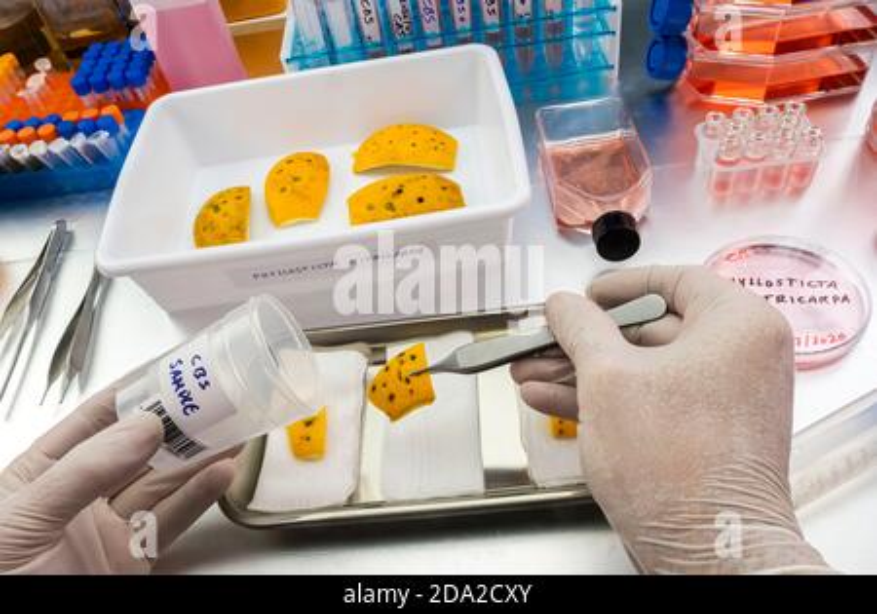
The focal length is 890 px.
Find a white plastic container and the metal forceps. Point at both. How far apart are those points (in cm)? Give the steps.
White plastic container: at (301, 123), depth ≈ 59.0 cm
Metal forceps: at (76, 342), depth ≈ 54.2 cm
Offset in the image plane ≈ 19.2 cm
Depth offset = 59.0 - 54.2 = 4.8 cm
Total distance = √(offset in the image plane² + depth offset²) = √(19.2² + 4.8²) = 19.8 cm
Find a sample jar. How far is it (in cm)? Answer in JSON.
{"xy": [227, 383], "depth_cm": 40.5}
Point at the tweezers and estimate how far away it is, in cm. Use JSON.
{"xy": [536, 340], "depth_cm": 43.8}
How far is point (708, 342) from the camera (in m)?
0.402
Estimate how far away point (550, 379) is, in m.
0.445
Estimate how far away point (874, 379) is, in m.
0.467
